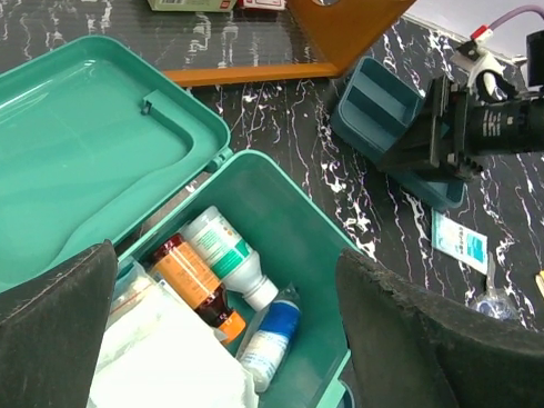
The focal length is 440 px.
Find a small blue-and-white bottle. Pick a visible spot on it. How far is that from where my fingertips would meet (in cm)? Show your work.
Where the fingertips would meet: pixel (223, 256), depth ≈ 14.9 cm
Small blue-and-white bottle: pixel (269, 336), depth ≈ 35.9 cm
Ahead = object depth − fingertip depth = 35.9 − 14.9 = 21.0 cm
Right of the fingertips ≈ 3.6 cm
Down from the fingertips ≈ 9.3 cm
Straight-line distance = √(ahead² + right² + down²) = √(21.0² + 3.6² + 9.3²) = 23.2 cm
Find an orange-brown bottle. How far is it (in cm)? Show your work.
Location: (191, 282)
Opposite edges: (161, 245), (240, 333)
Size in pixels = √((240 − 161)² + (333 − 245)²) = 118 px
Real size ≈ 9.8 cm
Depth = focal length × real size ÷ size in pixels = 440 × 9.8 ÷ 118 = 36.5 cm
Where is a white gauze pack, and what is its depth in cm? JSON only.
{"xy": [170, 388], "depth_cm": 27.2}
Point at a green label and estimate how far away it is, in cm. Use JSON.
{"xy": [228, 258], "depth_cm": 37.7}
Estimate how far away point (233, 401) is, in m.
0.29
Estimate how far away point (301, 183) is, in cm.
50.9
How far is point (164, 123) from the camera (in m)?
0.35
